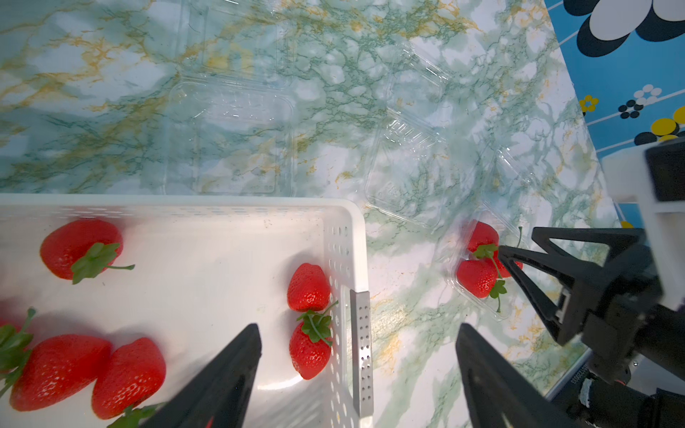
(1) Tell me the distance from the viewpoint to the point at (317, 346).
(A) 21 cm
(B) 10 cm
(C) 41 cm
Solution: (A)
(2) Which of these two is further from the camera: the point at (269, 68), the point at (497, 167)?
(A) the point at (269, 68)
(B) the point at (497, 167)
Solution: (B)
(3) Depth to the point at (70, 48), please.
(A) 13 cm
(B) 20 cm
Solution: (B)
